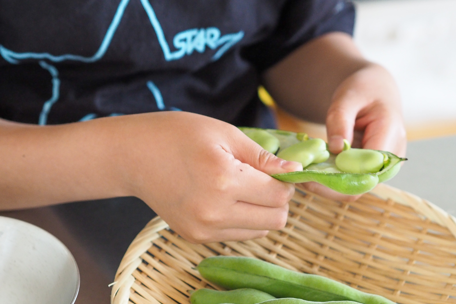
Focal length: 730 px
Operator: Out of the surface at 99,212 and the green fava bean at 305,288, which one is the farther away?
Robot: surface at 99,212
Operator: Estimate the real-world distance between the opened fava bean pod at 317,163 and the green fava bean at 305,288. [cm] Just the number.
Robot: 8.6
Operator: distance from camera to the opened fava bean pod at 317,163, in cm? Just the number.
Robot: 50.3
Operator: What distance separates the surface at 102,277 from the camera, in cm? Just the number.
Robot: 50.7
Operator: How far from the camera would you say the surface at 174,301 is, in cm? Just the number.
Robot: 48.7
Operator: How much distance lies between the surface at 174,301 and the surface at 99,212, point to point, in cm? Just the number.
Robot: 11.7
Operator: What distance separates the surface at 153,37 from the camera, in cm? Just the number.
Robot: 56.5
